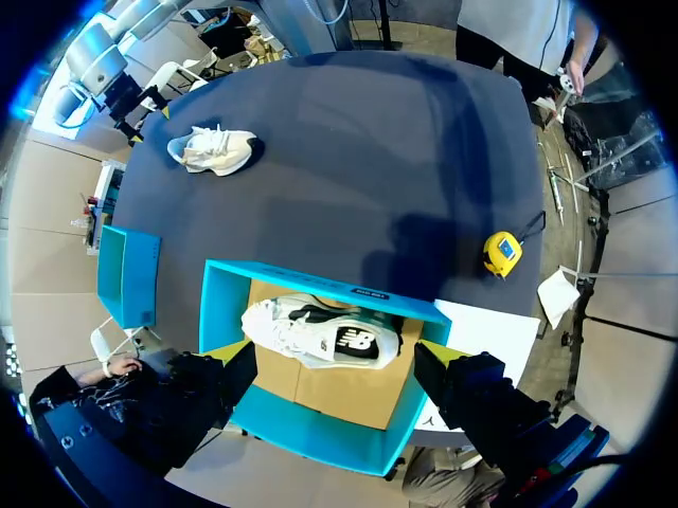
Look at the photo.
Input: What's the 3D distance the yellow tape measure at 503,255 to the point at 393,119? Use centimeters.
Output: 35.0
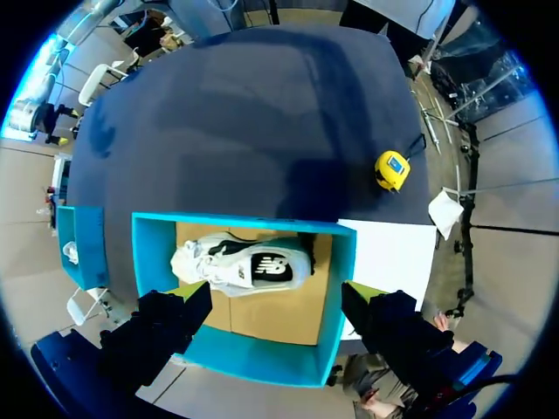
Input: What's the 3D distance the shoe at 240,265 to the point at 415,209? Use centimeters.
Output: 37.8
